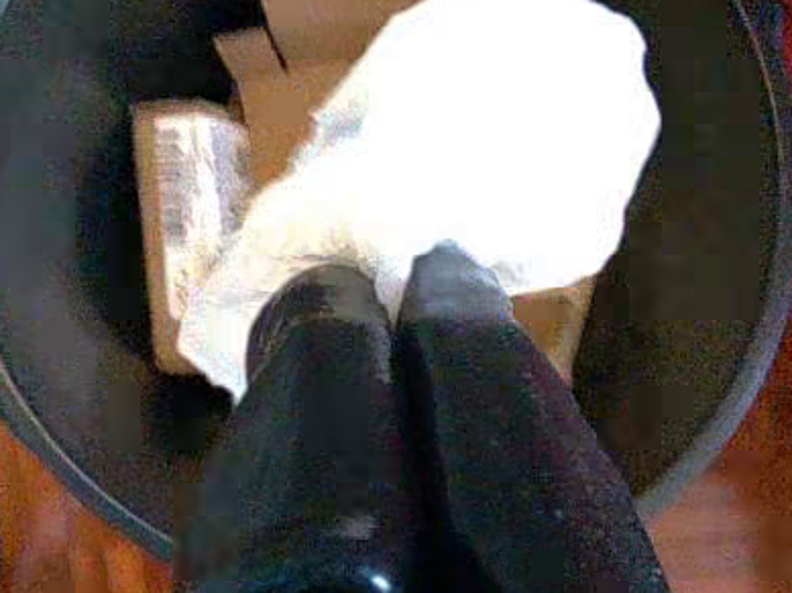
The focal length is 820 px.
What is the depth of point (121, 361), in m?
0.345
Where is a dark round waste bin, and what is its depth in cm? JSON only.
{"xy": [98, 15], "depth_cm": 33.0}
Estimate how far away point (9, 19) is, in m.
0.283
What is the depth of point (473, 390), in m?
0.064
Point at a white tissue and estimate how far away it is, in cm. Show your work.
Pixel: (493, 127)
Edges: (317, 126), (546, 289)
Span in the image = √((546 - 317)² + (289 - 126)²) = 281 px
Real span ≈ 3.8 cm
Depth = focal length × real span / span in the image = 820 × 3.8 / 281 = 11.1 cm
